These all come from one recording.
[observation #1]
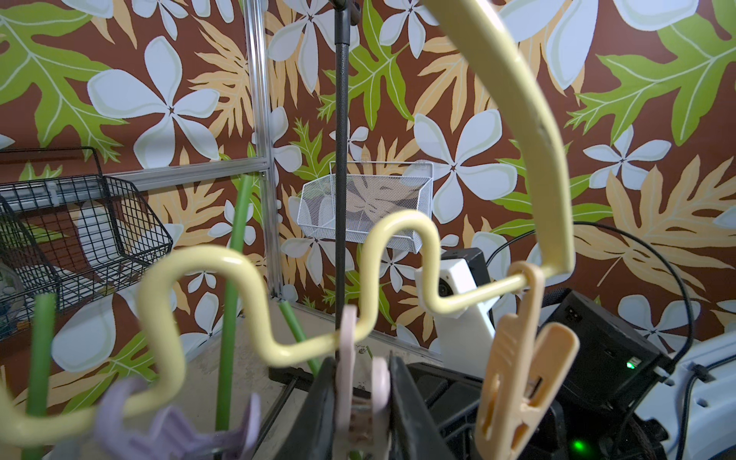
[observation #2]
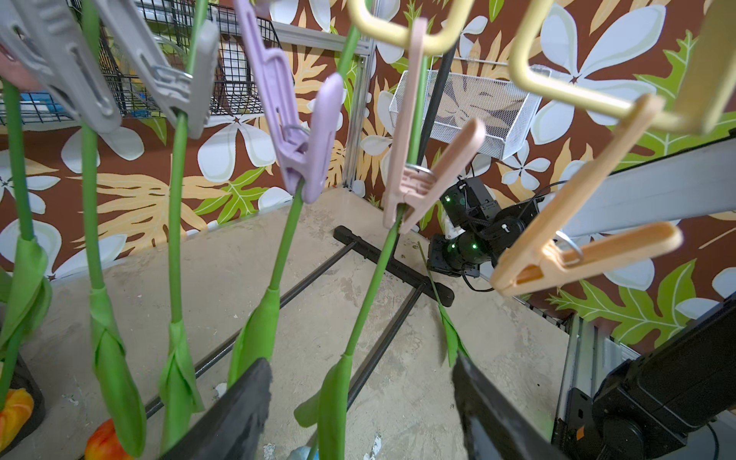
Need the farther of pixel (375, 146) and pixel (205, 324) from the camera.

It's pixel (375, 146).

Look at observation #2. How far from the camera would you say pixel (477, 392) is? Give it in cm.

That's 7.6 cm.

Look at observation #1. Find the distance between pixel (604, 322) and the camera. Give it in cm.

It's roughly 17.5 cm from the lens.

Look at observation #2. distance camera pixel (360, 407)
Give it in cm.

36.9 cm from the camera.

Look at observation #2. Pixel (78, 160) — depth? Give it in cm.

It's roughly 40.7 cm from the lens.

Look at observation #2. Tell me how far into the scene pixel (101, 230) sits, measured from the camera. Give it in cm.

Maybe 47.1 cm.

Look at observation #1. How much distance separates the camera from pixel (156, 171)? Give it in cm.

Its depth is about 46.6 cm.

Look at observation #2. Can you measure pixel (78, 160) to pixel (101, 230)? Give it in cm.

Around 12.7 cm, point to point.

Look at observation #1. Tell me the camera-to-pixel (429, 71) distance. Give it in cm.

It's about 49.8 cm away.

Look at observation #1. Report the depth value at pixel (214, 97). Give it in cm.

56.9 cm.

